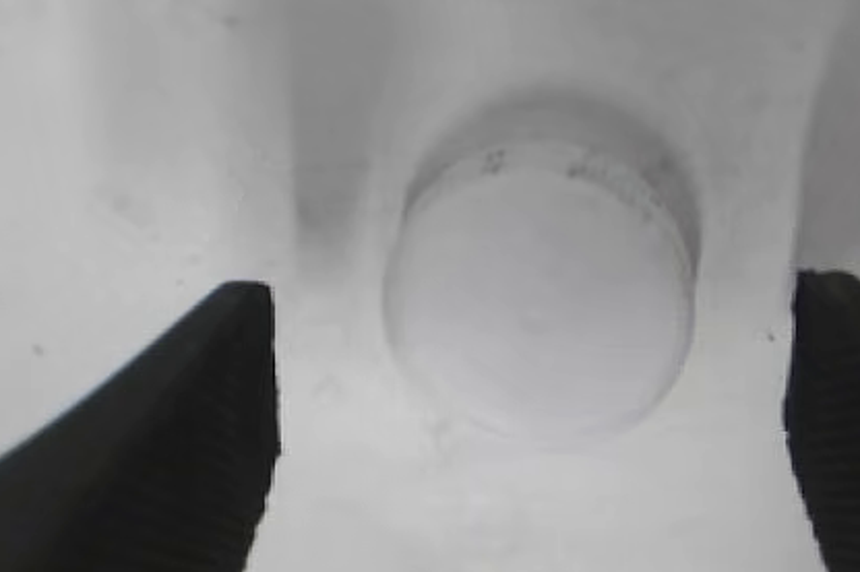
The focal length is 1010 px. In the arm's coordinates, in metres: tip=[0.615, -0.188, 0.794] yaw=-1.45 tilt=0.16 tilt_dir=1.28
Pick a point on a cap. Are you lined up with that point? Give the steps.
Cap: pixel (540, 288)
Going straight down, the gripper lands at: (542, 321)
Gap right in the picture ≈ -0.001 m
Gap up in the picture ≈ 0.004 m
Picture right, in the arm's axes = (cos(yaw), sin(yaw)) = (cos(-1.45), sin(-1.45)) = (0.121, -0.993)
Picture up, in the arm's axes = (-sin(yaw), cos(yaw)) = (0.993, 0.121)
Move = gap right · picture right + gap up · picture up = -0.001 · (0.121, -0.993) + 0.004 · (0.993, 0.121) = (0.004, 0.001) m
Target = tip + move = (0.615, -0.188) + (0.004, 0.001) = (0.619, -0.187) m
Distance to move = √(0.004² + 0.001²) = 0.004 m
Lined up (within 0.02 m)? 0.004 < 0.02, so yes
